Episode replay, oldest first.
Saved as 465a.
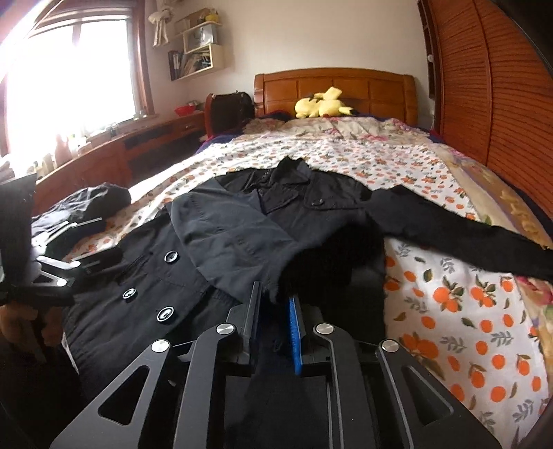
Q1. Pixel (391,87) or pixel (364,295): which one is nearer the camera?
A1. Pixel (364,295) is closer to the camera.

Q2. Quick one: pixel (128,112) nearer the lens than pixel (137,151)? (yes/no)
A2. no

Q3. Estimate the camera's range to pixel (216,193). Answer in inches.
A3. Pixel (216,193) sits about 19.1 in away.

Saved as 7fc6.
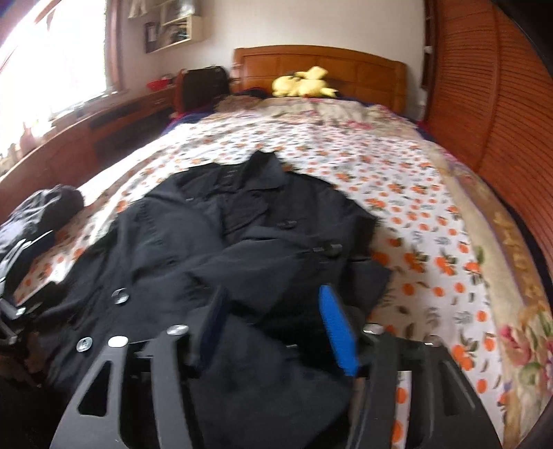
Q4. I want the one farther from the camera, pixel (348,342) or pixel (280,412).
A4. That's pixel (280,412).

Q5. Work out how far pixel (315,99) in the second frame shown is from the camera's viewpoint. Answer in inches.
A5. Its depth is about 49.0 in.

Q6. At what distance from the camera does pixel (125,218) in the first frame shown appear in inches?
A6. It's 19.3 in away.

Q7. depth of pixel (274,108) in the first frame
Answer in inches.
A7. Roughly 67.4 in.

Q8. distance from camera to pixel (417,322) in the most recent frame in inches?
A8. Its depth is about 8.6 in.

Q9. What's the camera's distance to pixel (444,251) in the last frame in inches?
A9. Somewhere near 11.7 in.

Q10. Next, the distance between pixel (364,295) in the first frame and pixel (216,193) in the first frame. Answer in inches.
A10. 15.9 in or so.

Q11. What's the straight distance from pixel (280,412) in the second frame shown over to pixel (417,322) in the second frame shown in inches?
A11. Best guess: 8.2 in.

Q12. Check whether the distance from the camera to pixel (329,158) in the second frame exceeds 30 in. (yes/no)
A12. no

